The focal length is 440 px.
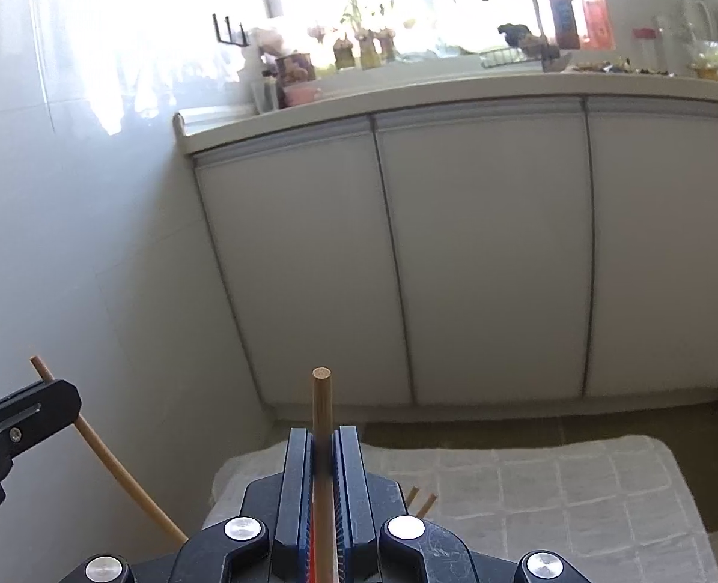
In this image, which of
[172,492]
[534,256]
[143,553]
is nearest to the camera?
[143,553]

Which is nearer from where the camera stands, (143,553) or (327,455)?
(327,455)

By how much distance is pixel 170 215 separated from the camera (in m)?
0.794

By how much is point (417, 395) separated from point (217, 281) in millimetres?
504

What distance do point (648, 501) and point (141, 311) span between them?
79.3 cm

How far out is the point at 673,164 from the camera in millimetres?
695

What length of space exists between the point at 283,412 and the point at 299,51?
40.64 inches

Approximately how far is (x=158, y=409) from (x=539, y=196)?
2.575 ft

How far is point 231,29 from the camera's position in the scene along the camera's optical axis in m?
1.023

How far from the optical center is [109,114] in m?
0.637

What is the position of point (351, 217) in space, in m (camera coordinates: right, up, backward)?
(-0.014, 0.141, -0.857)

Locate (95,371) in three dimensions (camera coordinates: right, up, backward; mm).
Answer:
(-396, -116, -596)

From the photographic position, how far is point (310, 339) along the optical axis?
97.9 centimetres

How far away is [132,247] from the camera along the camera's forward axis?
2.277ft

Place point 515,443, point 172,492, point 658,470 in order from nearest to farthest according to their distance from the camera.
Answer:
point 658,470, point 172,492, point 515,443

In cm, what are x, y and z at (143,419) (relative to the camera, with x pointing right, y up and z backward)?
(-36.3, -21.4, -68.8)

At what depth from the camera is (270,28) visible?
3.839 ft

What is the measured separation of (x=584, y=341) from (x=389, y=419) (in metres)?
0.480

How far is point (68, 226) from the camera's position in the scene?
1.845ft

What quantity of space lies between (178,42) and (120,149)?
0.332m

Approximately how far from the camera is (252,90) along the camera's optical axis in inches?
43.93

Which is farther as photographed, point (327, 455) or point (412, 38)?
point (412, 38)

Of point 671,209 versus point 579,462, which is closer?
point 579,462
